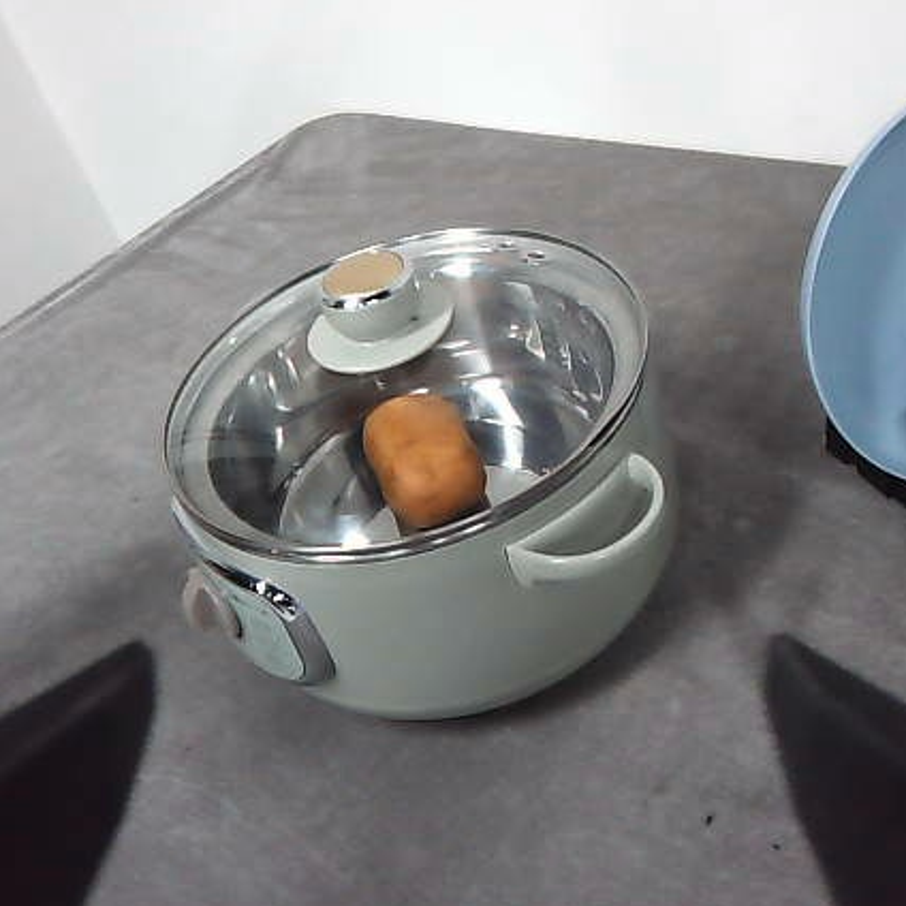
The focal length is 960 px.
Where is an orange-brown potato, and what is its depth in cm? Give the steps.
Position in the image: (422, 451)
Opposite edges: (378, 479), (469, 436)
Span in pixels = sqrt((469 - 378)**2 + (479 - 436)**2) = 101 px
Real span ~ 5.1 cm
Depth = focal length * real span / span in pixels = 960 * 5.1 / 101 = 48.5 cm
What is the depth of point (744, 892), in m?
0.384
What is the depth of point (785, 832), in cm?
39.9
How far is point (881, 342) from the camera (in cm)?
48.7
